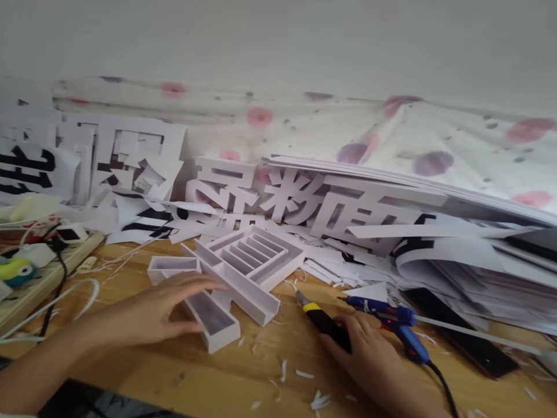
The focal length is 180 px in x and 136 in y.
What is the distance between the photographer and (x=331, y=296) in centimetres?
39.6

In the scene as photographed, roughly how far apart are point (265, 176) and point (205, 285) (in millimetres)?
499

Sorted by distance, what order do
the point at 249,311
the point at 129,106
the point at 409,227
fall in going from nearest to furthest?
1. the point at 249,311
2. the point at 409,227
3. the point at 129,106

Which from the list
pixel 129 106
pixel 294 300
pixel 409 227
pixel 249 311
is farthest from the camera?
pixel 129 106

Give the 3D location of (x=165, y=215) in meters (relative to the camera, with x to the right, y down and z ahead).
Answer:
(-0.361, 0.029, 0.554)

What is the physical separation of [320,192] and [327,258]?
257 millimetres

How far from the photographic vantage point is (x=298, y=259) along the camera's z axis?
0.42 meters

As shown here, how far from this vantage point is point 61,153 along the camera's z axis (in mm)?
541

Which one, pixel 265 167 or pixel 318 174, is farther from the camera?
pixel 265 167

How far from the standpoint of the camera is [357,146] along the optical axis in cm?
55.6

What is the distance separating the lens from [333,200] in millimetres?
520

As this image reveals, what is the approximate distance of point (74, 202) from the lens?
22.87 inches

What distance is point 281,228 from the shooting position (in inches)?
24.44

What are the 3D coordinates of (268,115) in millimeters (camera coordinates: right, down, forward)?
(-31, -356, 526)

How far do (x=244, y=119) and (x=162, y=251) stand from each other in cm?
54.2

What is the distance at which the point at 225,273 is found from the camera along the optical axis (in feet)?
1.24

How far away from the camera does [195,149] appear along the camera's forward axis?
0.61 metres

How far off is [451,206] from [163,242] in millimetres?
897

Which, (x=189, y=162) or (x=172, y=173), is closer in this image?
(x=172, y=173)

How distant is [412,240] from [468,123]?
1.354ft

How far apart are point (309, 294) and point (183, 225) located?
431 millimetres

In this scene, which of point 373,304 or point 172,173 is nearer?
point 373,304

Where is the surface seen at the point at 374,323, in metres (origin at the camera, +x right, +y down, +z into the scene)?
(0.168, 0.270, 0.347)
